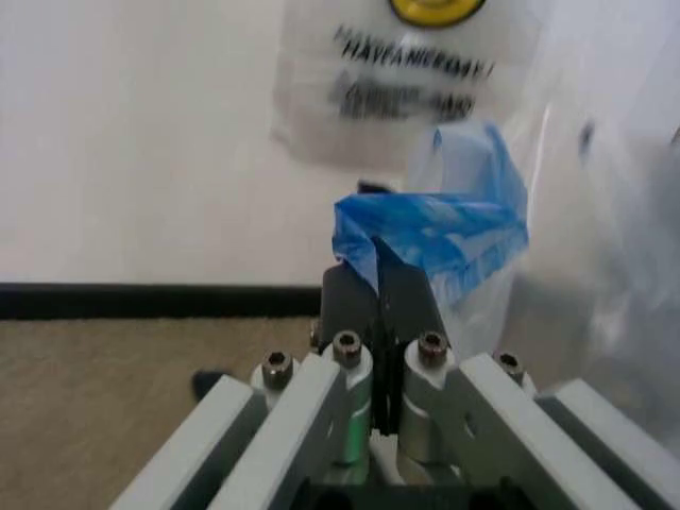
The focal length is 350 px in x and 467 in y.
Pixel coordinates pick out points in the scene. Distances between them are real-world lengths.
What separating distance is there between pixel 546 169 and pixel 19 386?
789mm

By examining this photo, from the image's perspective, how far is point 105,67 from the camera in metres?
0.37

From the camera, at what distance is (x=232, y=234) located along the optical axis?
50.2 centimetres

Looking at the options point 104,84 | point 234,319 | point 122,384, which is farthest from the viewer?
point 234,319

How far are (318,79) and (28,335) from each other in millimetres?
480

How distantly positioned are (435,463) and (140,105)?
0.43 m

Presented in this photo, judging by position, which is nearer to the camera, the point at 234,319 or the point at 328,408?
the point at 328,408

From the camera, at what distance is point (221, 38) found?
38.3 cm

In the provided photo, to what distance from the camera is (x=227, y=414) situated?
0.07m

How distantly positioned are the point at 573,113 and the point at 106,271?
2.341ft

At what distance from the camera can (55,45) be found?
0.36 m

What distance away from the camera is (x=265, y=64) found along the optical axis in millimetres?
403

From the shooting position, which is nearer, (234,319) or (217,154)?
(217,154)

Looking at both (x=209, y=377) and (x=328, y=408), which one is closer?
(x=328, y=408)

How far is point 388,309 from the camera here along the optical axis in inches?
4.17

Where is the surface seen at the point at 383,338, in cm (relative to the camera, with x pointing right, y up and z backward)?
(1.3, -1.8, -10.1)

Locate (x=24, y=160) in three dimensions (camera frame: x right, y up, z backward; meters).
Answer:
(-0.368, 0.084, -0.402)

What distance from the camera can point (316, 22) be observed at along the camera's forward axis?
1.265 ft

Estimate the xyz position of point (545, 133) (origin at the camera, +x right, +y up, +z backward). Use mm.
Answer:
(321, 143, -531)

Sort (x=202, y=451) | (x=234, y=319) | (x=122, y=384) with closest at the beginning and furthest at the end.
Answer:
1. (x=202, y=451)
2. (x=122, y=384)
3. (x=234, y=319)

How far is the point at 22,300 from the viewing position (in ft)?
1.57

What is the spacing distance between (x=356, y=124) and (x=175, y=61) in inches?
8.58

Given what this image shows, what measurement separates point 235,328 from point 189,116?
0.26 metres
